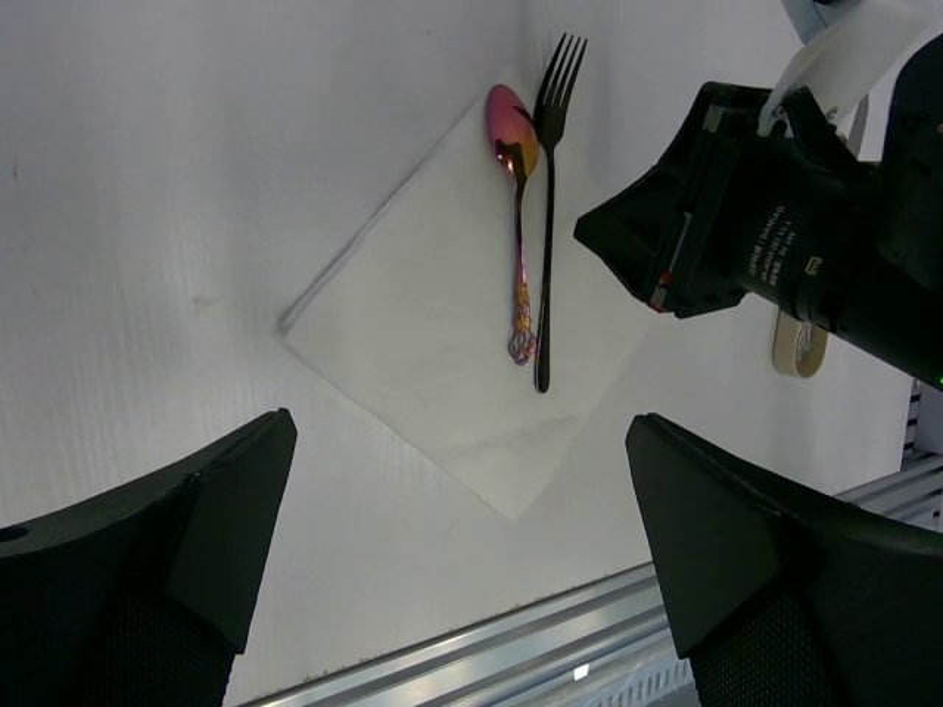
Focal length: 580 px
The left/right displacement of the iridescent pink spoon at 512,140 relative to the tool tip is 27 millimeters to the right.
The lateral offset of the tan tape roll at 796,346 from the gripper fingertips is 285 millimeters to the right.
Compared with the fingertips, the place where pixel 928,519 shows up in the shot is lower.
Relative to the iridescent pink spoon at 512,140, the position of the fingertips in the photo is lower.
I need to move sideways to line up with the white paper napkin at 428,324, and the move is 21 millimeters to the left.
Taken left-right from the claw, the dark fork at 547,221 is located 51 millimeters to the right.
